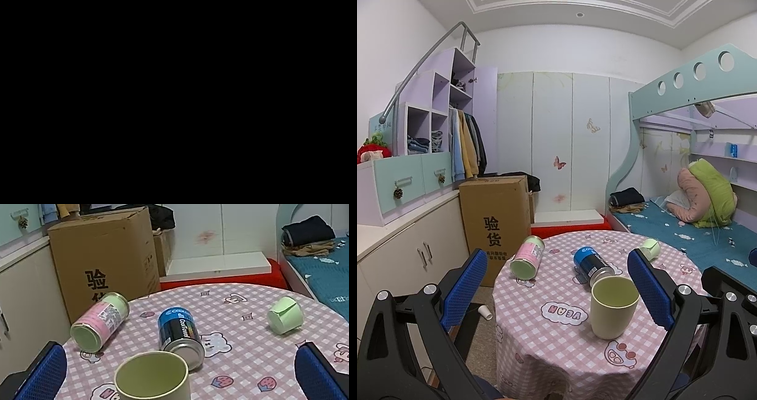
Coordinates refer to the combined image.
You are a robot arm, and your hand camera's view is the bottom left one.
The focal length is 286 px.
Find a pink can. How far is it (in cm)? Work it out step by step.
Location: (100, 325)
Opposite edges: (88, 309), (113, 334)
Size in pixels = √((113 − 88)² + (334 − 309)²) = 35 px
True size ≈ 6.7 cm
Distance = focal length × true size ÷ size in pixels = 286 × 6.7 ÷ 35 = 54.7 cm
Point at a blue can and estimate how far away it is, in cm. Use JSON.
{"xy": [181, 337], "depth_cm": 41.6}
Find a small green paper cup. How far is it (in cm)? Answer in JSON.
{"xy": [285, 316], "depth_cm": 46.5}
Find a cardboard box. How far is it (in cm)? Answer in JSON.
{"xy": [105, 260], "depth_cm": 128.2}
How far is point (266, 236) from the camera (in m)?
1.915
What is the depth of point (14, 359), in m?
0.956
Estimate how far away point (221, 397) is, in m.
0.367
